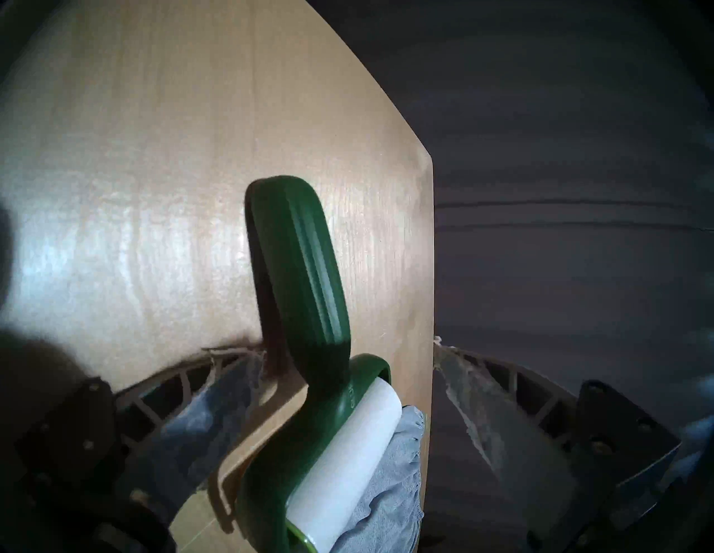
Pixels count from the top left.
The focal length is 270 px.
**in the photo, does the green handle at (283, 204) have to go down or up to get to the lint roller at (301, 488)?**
down

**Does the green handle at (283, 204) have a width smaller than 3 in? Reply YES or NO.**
YES.

